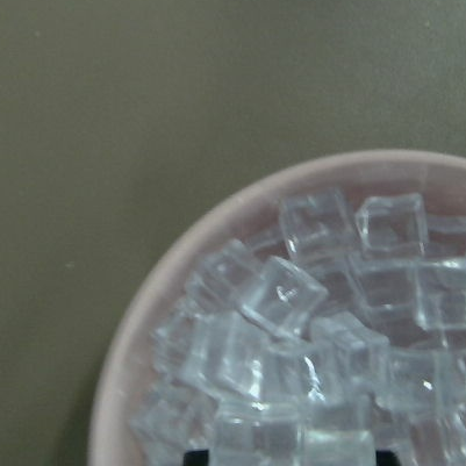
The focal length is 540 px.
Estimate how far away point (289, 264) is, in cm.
20.5
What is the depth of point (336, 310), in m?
0.21
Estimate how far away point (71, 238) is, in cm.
27.7
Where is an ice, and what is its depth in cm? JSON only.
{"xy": [279, 302], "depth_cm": 20.2}
